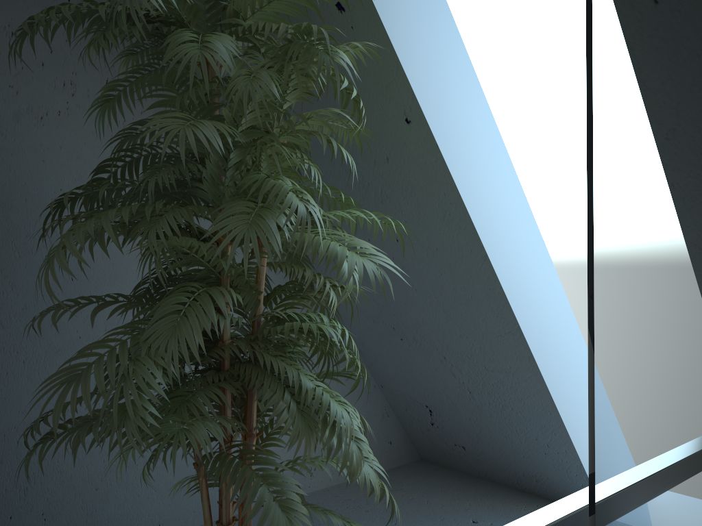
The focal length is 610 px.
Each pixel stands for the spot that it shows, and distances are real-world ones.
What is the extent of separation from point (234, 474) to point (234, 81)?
85 centimetres

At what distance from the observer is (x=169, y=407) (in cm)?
133

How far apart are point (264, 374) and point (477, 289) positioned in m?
1.13

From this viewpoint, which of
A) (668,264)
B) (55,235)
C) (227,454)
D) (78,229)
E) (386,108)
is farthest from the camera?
(55,235)

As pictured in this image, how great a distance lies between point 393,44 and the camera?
1877 mm

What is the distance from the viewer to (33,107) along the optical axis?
7.32ft

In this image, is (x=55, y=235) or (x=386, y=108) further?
(x=55, y=235)

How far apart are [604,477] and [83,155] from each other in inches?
91.6

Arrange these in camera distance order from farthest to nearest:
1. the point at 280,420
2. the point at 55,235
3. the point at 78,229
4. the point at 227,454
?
1. the point at 55,235
2. the point at 227,454
3. the point at 280,420
4. the point at 78,229

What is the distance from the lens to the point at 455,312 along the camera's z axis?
8.21 ft

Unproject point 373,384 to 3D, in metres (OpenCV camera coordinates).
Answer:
(0.13, 0.67, 3.33)

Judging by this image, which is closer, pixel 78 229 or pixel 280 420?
pixel 78 229

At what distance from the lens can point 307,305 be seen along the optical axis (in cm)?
180

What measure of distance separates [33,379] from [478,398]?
6.05 ft

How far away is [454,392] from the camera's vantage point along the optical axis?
2.89m

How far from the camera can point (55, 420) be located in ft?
3.73

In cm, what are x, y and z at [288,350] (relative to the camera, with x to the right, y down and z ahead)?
(-17, 25, 171)

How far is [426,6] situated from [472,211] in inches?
27.4

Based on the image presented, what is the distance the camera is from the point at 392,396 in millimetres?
3319

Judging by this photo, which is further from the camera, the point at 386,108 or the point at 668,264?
the point at 386,108

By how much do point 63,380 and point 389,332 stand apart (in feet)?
6.24

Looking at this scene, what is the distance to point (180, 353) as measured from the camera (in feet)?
4.79

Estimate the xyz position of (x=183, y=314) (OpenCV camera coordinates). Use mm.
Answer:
(-386, 119, 1399)
